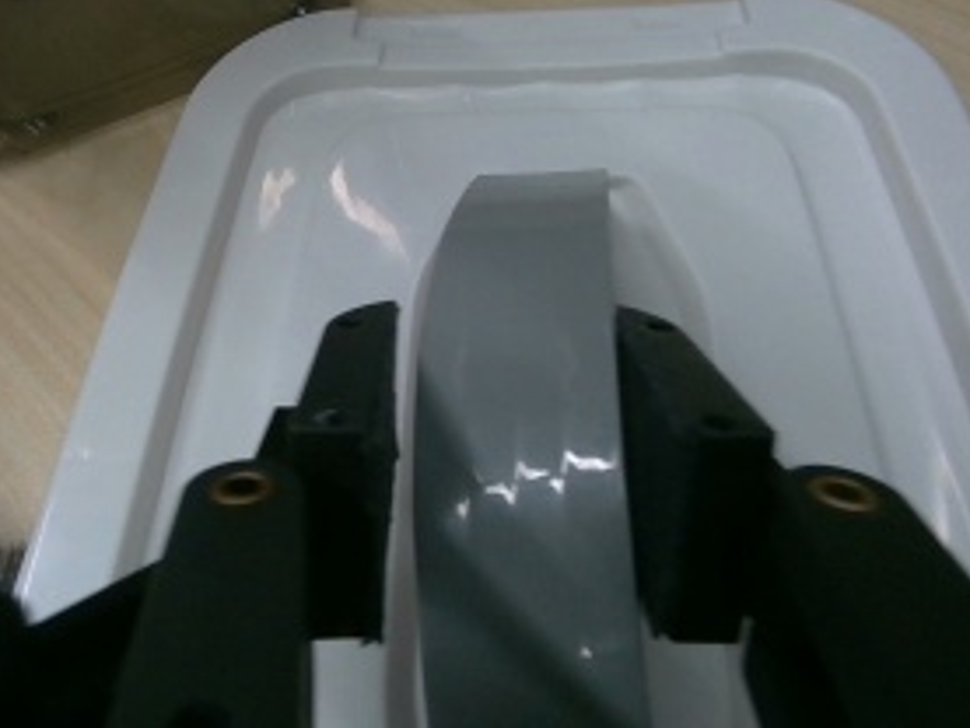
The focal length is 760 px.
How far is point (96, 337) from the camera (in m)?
0.169
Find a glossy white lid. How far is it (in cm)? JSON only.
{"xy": [908, 323], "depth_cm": 14.2}
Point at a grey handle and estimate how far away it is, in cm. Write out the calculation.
Location: (520, 414)
Opposite edges: (413, 462), (619, 447)
Apparent size = √((619 - 413)² + (462 - 447)²) = 207 px
Actual size ≈ 2.2 cm
Distance from the camera = focal length × actual size / apparent size = 760 × 2.2 / 207 = 8.1 cm
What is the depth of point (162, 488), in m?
0.138
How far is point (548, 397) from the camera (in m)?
0.083
